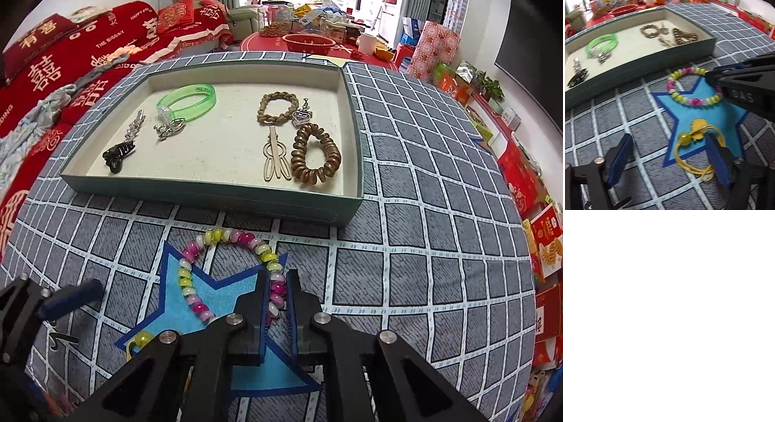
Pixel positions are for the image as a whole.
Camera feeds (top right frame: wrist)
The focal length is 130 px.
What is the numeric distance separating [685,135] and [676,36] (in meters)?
0.180

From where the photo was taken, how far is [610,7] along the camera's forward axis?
32.49 inches

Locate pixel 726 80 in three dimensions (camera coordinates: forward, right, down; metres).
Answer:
(0.093, 0.045, -0.020)

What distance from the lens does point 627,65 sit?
0.463 ft

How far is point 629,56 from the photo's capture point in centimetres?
19.7

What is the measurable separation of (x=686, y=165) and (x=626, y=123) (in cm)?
8.0

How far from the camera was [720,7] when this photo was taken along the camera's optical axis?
145.7cm

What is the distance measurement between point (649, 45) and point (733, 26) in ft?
0.872

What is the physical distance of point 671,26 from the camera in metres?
0.260

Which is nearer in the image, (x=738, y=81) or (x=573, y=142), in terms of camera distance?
(x=738, y=81)

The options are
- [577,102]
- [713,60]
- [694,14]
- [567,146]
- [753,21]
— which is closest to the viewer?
[567,146]

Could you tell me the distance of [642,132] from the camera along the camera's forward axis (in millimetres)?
130

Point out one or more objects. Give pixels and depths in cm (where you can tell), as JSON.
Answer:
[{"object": "green bangle", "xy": [602, 43]}, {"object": "shallow teal tray", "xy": [630, 77], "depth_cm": 16.0}, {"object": "beaded bracelet", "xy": [688, 101]}, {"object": "grey checked cloth", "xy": [586, 126], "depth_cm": 13.4}, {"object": "yellow cord bracelet", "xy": [694, 146]}]

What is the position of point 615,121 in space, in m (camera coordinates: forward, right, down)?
(0.137, -0.063, 0.020)

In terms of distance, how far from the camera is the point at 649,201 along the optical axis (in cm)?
9.2

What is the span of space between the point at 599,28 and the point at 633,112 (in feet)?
0.840

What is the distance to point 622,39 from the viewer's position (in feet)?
0.763

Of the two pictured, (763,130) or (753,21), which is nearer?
(763,130)
